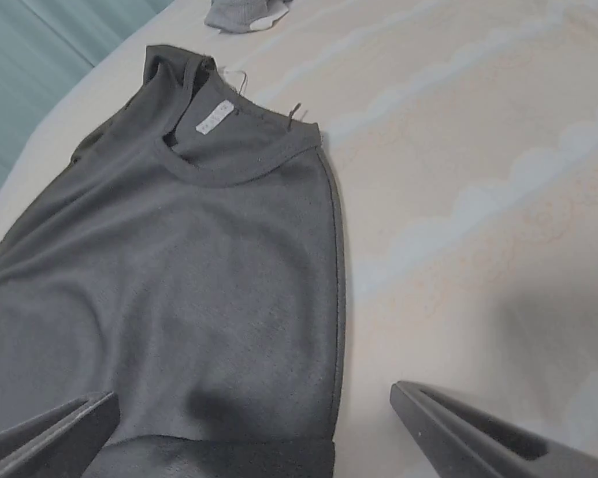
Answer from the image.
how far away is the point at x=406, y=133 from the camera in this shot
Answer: 0.137 metres.
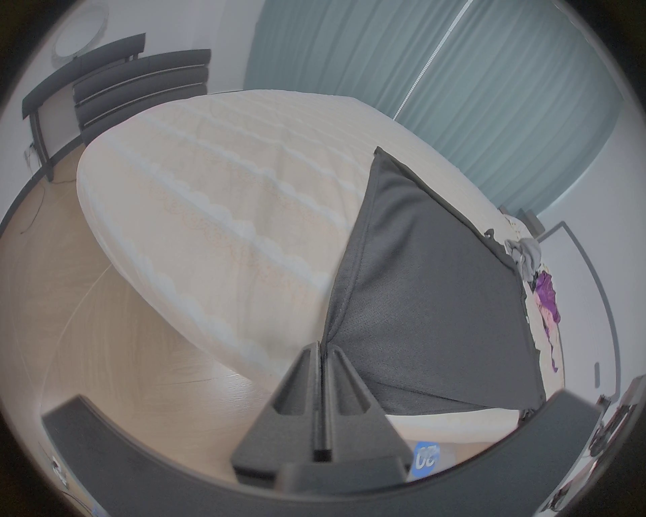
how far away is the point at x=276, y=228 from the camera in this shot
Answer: 0.156 metres.
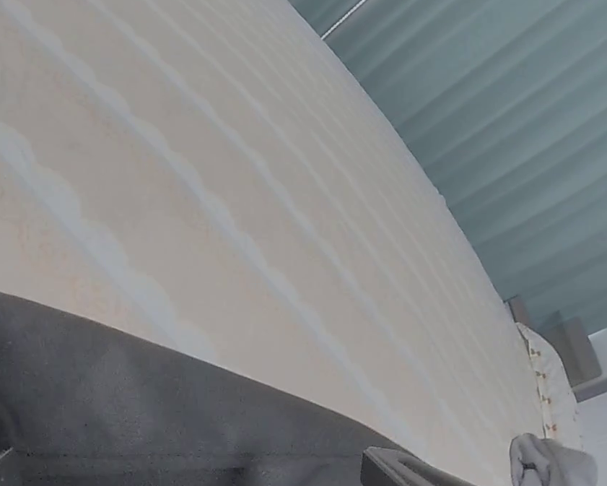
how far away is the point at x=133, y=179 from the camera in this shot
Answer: 0.167 metres.
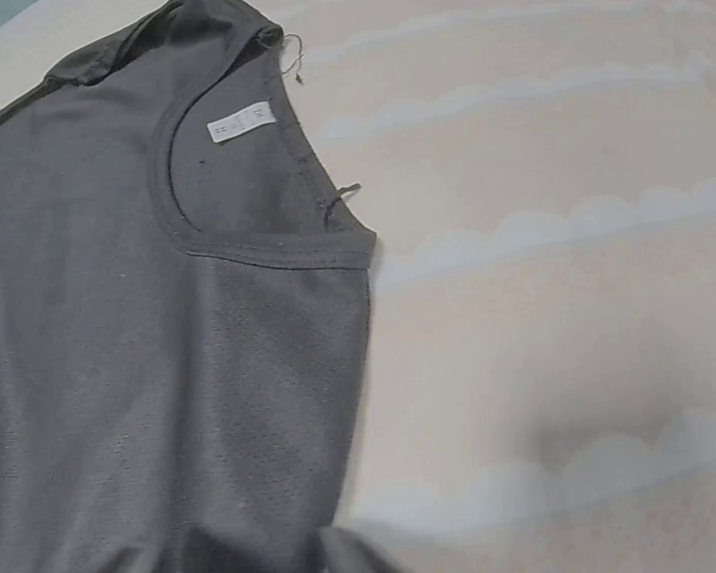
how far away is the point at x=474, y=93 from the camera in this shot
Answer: 0.182 metres.
